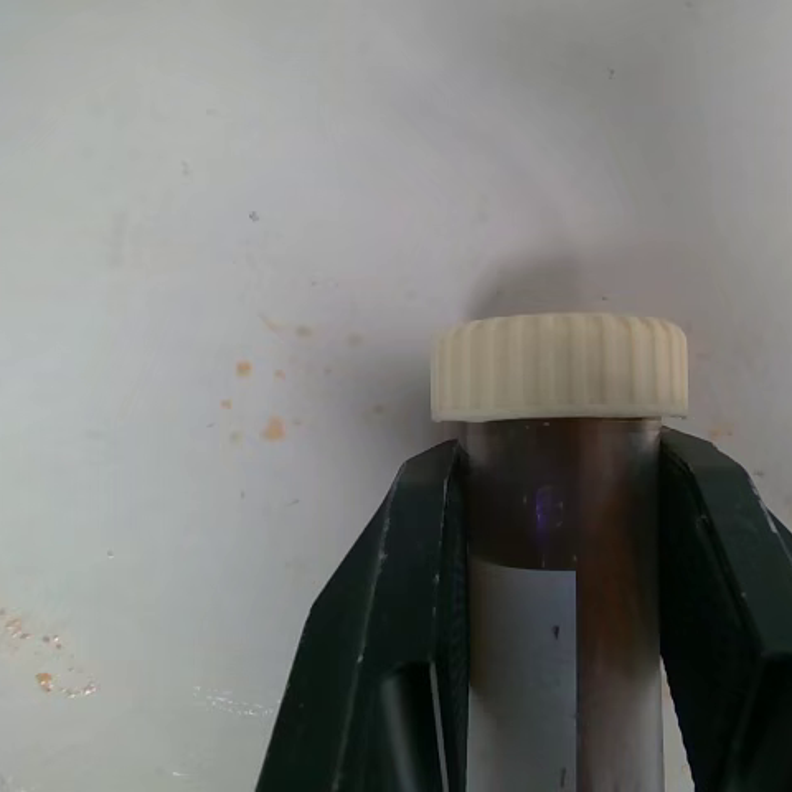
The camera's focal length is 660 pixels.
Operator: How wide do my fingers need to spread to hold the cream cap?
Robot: 1.3 cm
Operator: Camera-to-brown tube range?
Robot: 7.8 cm
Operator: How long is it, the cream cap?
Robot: 3.4 cm
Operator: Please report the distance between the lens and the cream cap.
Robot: 7.8 cm
